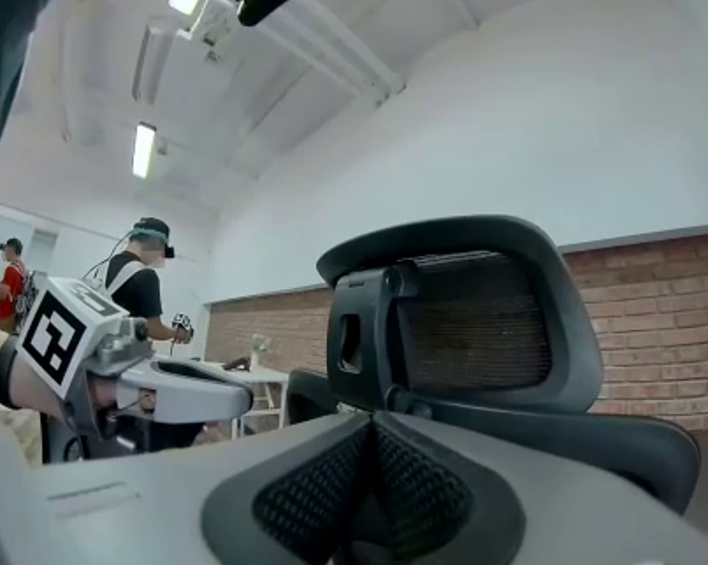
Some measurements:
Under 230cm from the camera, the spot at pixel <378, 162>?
yes
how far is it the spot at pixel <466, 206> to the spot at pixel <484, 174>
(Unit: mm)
170mm
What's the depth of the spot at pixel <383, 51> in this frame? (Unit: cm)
156.9cm
